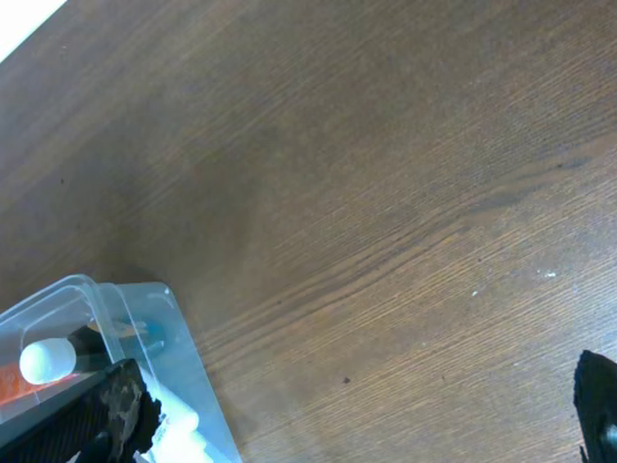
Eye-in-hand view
<question>What's the 3D distance the surface at (217, 127) to the surface at (499, 314)? Measure in mm.</question>
<answer>294</answer>
<question>In this picture, how far from the camera is the surface at (508, 63)? Measure in mm.</question>
<answer>309</answer>
<question>What's the as-the-crow-flies distance from the surface at (508, 63) to the surface at (125, 439)? Measure in mm.</question>
<answer>339</answer>
<question>Estimate depth: the surface at (472, 144). Measure in mm.</question>
<answer>317</answer>
